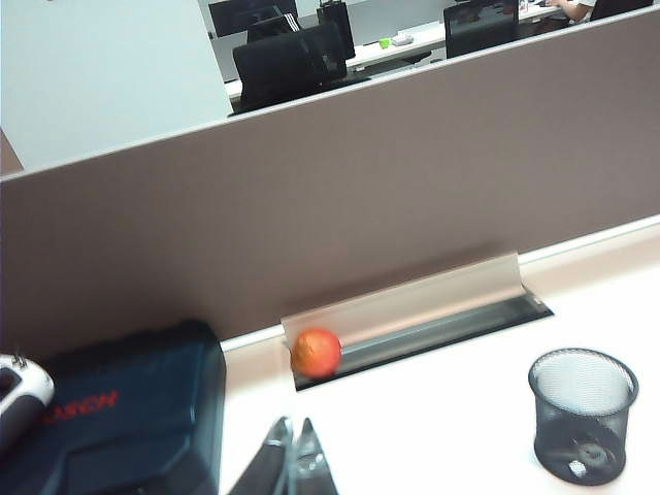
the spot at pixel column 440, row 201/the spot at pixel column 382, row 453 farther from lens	spot at pixel column 440, row 201
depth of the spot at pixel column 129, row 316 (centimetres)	66.7
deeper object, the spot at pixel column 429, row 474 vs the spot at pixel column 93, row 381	spot at pixel column 93, row 381
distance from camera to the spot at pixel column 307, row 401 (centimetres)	61.0
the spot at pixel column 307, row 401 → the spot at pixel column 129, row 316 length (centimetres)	28.2
